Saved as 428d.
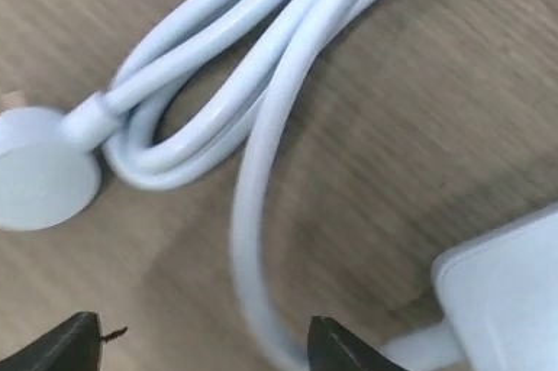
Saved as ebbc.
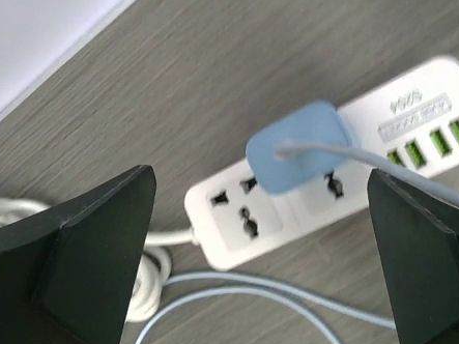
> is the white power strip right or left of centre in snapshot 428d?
Right.
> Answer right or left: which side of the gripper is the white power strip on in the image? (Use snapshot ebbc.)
Right.
